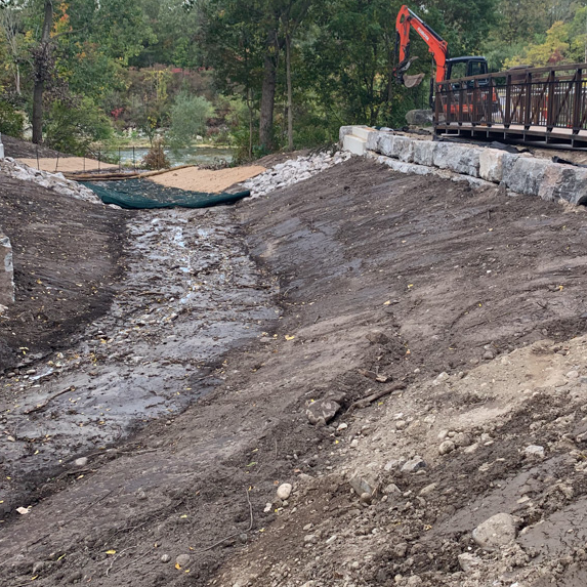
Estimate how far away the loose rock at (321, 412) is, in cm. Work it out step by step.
Opposite edges: (307, 409), (340, 409)
Actual size ≈ 23.4 cm
Size in the image = 340 − 307 = 33 px
Focal length ≈ 700 px
Depth = focal length × actual size / size in the image = 700 × 23.4 / 33 = 496.4 cm
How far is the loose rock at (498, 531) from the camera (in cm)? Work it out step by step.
Opposite edges: (471, 531), (517, 531)
Actual size ≈ 19.6 cm
Size in the image = 517 − 471 = 46 px
Depth = focal length × actual size / size in the image = 700 × 19.6 / 46 = 298.3 cm
